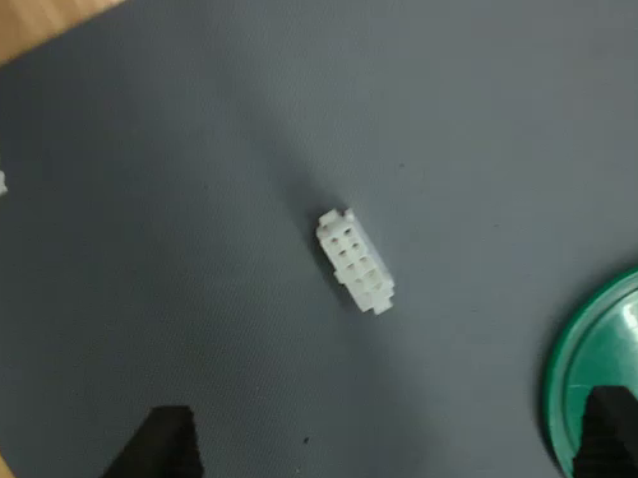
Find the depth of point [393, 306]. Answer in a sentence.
I'd say 22.8 centimeters.

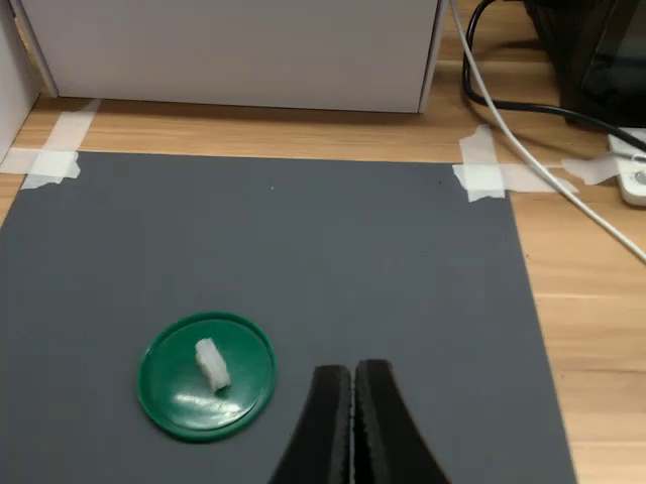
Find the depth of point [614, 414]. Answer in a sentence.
I'd say 37.6 centimeters.

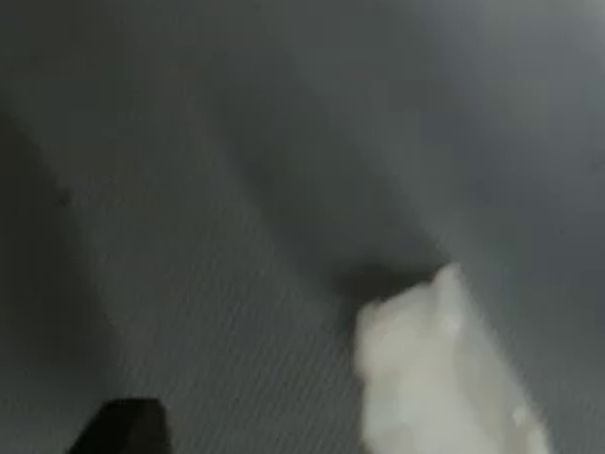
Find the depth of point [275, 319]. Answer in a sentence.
I'd say 13.6 centimeters.

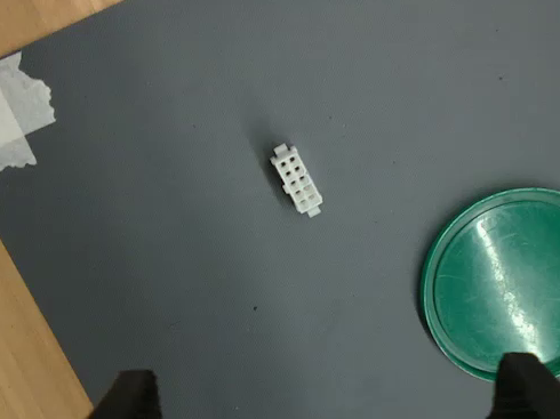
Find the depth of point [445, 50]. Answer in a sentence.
I'd say 28.7 centimeters.

